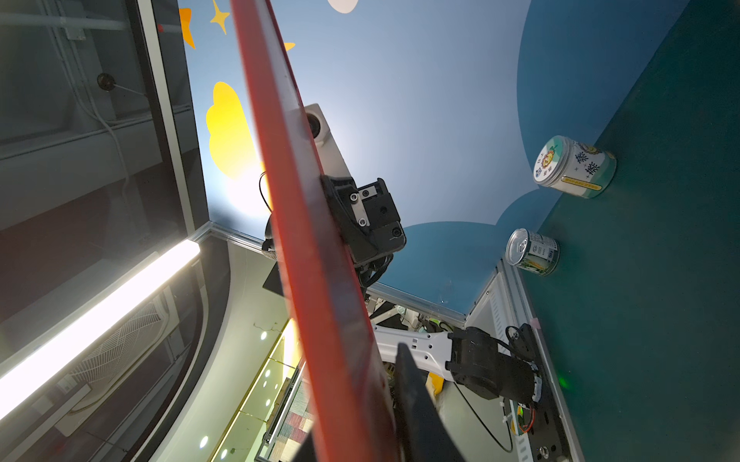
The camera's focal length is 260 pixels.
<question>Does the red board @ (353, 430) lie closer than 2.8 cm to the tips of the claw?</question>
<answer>No.</answer>
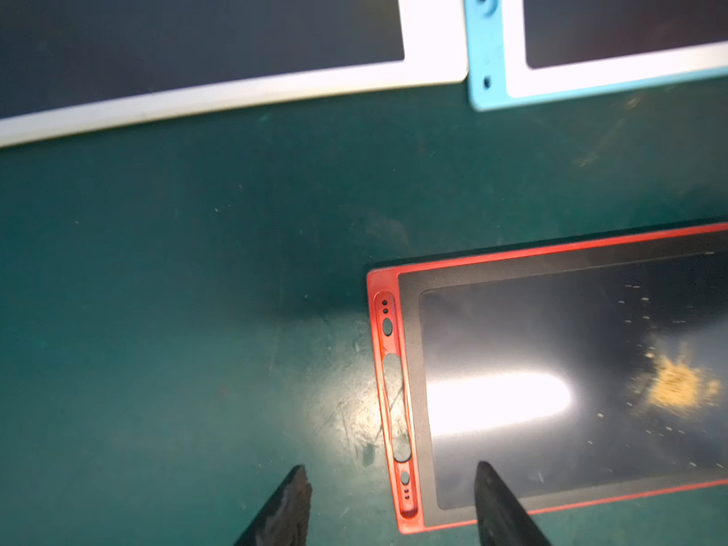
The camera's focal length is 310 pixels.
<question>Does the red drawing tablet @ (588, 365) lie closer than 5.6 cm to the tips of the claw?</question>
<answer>No.</answer>
